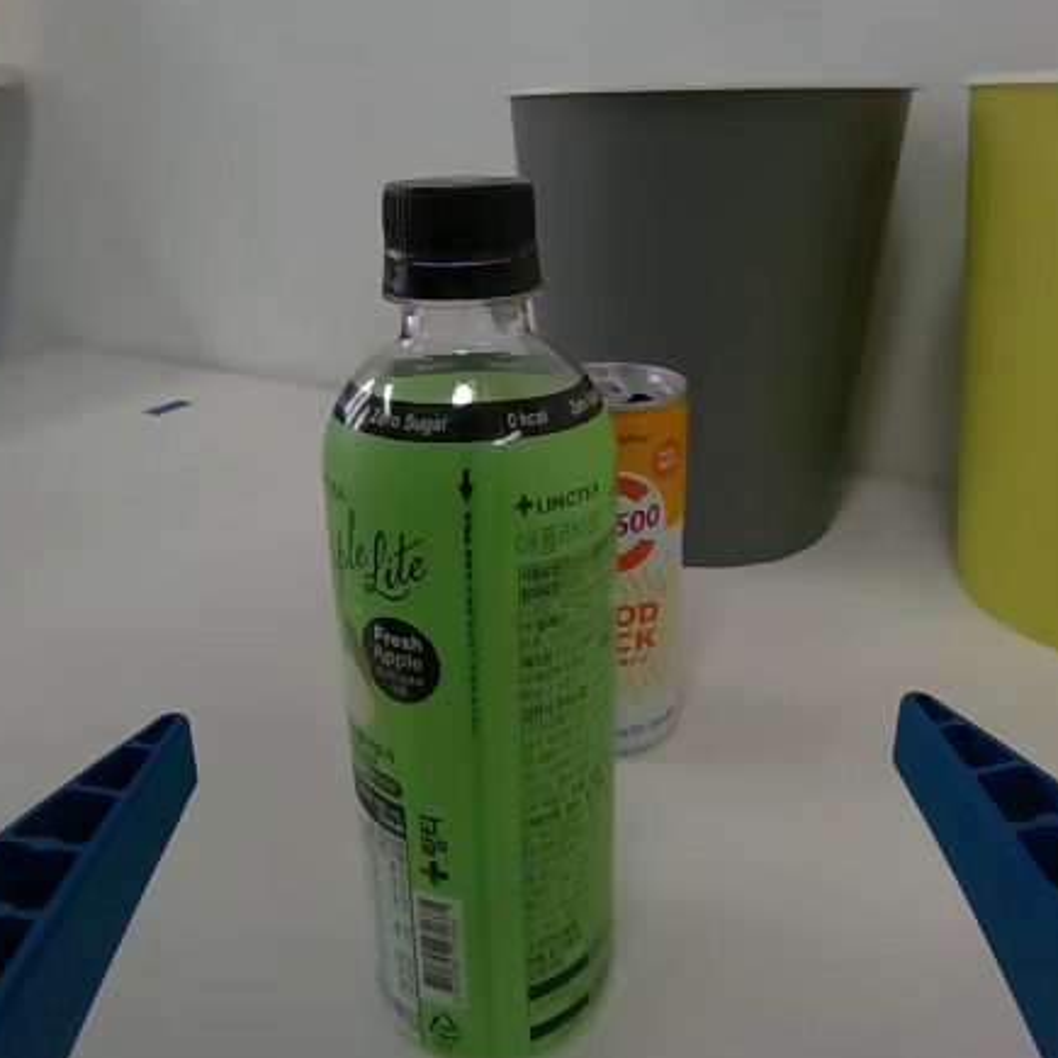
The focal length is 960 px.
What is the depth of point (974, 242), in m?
0.398
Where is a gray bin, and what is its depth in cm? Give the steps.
Position in the image: (711, 307)
Opposite edges: (711, 91), (711, 565)
Apparent span = 565 − 91 = 474 px
Physical span ≈ 22.5 cm
Depth = focal length × physical span ÷ apparent span = 960 × 22.5 ÷ 474 = 45.6 cm
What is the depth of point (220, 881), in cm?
29.2
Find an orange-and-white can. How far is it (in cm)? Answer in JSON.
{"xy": [636, 550], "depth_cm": 31.5}
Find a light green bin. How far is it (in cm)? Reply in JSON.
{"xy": [1054, 356], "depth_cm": 36.4}
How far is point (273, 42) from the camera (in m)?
0.691
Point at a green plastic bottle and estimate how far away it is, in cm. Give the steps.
Position in the image: (475, 648)
Opposite edges: (342, 630), (614, 612)
Apparent span = √((614 − 342)² + (630 − 612)²) = 273 px
Physical span ≈ 5.8 cm
Depth = focal length × physical span ÷ apparent span = 960 × 5.8 ÷ 273 = 20.4 cm
